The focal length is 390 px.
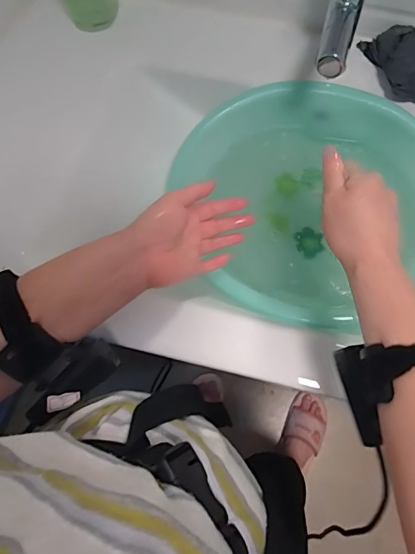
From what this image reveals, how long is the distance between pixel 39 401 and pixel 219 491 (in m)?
0.16

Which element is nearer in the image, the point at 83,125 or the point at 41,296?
the point at 41,296

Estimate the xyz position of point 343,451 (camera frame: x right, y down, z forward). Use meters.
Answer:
(0.384, 0.455, 1.194)

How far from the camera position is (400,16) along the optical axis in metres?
0.48

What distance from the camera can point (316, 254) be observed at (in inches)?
22.87

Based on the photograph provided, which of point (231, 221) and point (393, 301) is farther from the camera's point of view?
point (231, 221)

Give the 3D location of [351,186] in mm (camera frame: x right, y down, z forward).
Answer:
(124, -77, 318)

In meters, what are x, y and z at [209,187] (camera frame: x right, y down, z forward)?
(0.002, -0.100, 0.425)

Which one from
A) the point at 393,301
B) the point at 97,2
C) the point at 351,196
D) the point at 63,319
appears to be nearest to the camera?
the point at 393,301

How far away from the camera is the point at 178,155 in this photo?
56.0 cm

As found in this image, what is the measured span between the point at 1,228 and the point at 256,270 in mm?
368

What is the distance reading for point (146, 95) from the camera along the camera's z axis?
60.7 centimetres

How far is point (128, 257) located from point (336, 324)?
24.9 cm

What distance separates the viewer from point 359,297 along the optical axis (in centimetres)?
29.8

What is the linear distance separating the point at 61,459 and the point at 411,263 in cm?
44.7

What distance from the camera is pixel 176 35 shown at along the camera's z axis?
0.63 metres

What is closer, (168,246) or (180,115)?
(168,246)

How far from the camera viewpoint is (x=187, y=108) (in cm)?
59.5

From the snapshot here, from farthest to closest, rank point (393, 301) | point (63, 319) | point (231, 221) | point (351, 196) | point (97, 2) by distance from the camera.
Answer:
point (97, 2), point (231, 221), point (63, 319), point (351, 196), point (393, 301)

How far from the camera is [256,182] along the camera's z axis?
1.970 ft

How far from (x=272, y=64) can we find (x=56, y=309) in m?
0.50

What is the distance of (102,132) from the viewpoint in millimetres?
631

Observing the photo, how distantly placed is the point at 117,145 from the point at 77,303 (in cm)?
37.5
